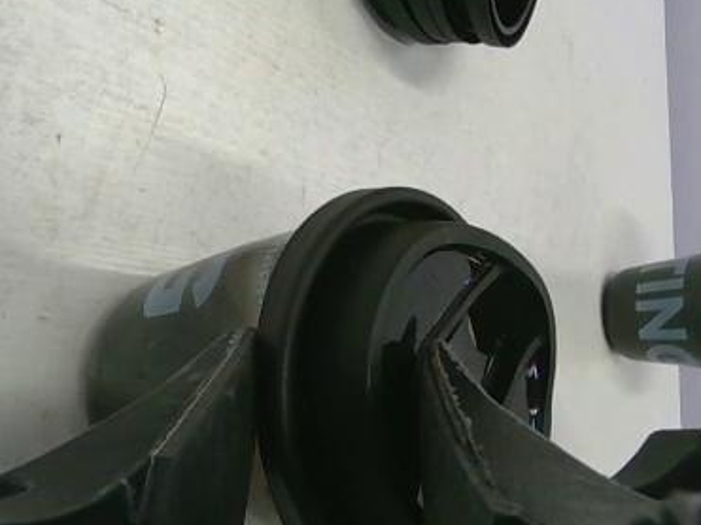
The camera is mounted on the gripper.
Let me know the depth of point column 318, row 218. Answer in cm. I'd say 15.1 cm.
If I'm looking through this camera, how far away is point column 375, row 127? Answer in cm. Its depth is about 32.1 cm.
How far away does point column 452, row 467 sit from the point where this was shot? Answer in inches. Maybe 3.4 in.
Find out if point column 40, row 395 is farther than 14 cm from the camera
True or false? true
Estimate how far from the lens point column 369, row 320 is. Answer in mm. It's about 135 mm away.
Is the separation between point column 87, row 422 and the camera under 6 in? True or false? false
